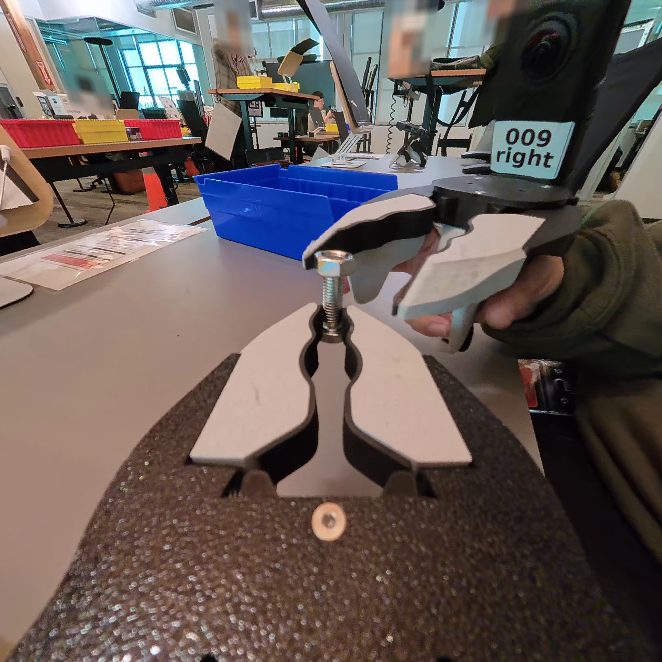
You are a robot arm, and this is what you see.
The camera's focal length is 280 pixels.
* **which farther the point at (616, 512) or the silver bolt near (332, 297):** the point at (616, 512)
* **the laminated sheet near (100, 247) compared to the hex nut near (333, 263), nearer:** the hex nut
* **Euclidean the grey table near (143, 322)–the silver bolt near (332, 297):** 0.278 meters
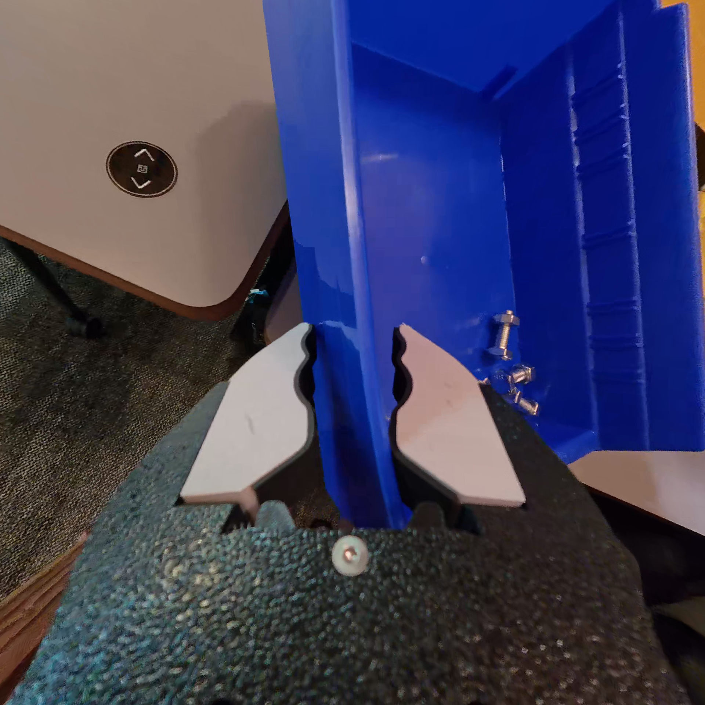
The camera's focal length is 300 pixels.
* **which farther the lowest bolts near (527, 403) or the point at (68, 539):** the point at (68, 539)
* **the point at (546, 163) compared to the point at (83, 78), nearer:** the point at (83, 78)
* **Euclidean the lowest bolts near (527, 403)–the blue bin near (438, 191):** 0.172 meters
